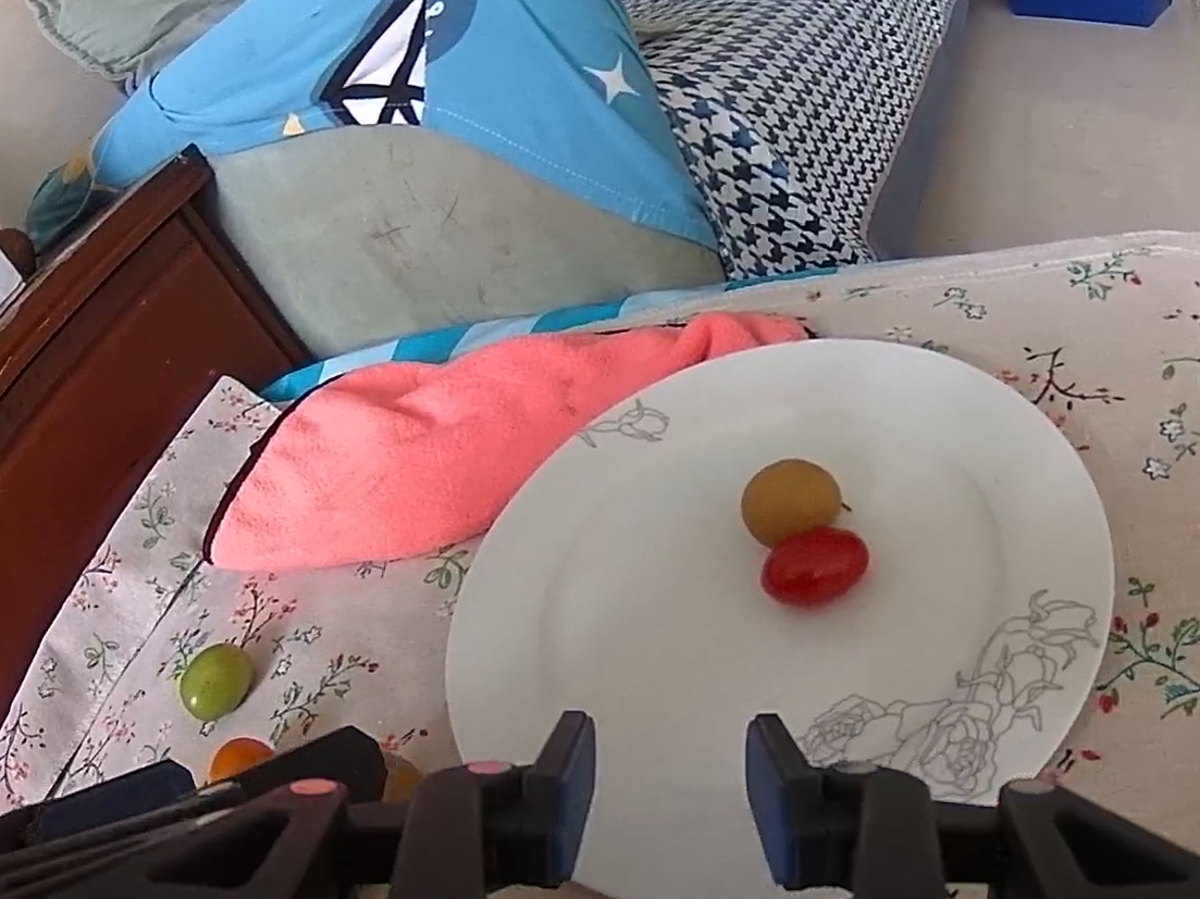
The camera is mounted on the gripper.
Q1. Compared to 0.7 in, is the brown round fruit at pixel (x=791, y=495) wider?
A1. yes

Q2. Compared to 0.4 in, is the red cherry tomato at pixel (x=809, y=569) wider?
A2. yes

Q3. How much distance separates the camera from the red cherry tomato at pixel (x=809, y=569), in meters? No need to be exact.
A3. approx. 0.23 m

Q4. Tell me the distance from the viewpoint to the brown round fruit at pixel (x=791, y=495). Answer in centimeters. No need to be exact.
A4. approx. 24 cm

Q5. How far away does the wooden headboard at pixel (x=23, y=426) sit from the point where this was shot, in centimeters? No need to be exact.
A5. approx. 36 cm

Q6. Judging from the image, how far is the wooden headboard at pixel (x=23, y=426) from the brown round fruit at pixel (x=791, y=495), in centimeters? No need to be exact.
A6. approx. 43 cm

